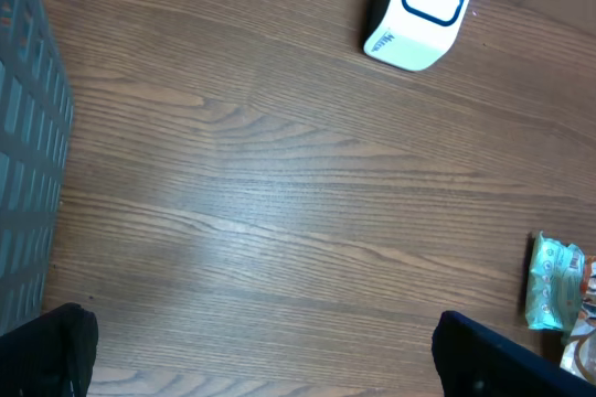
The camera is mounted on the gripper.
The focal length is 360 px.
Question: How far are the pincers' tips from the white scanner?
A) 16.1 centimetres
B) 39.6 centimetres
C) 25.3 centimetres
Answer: B)

